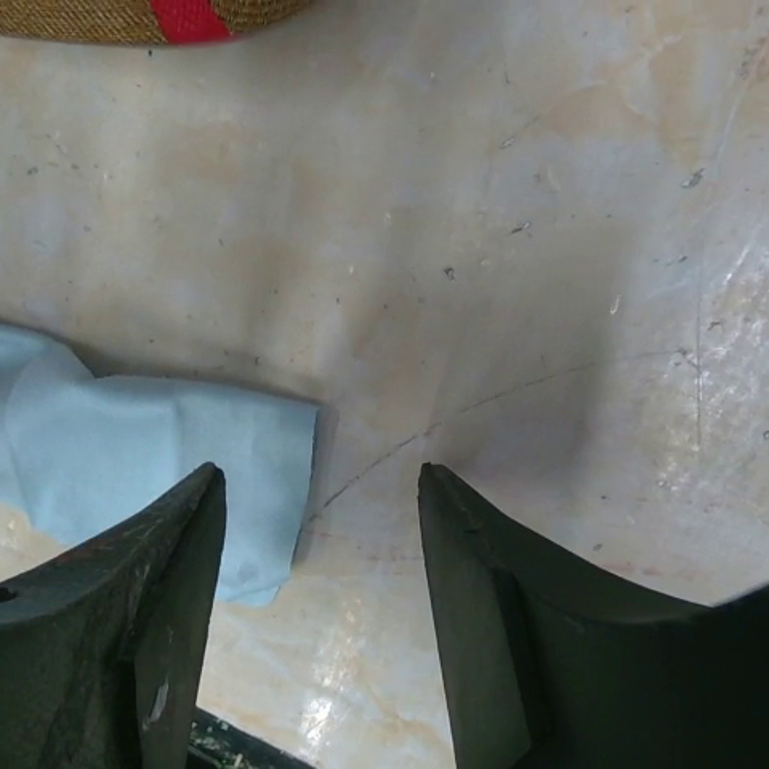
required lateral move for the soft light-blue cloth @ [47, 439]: left
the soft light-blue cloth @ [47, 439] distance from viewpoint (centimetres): 18
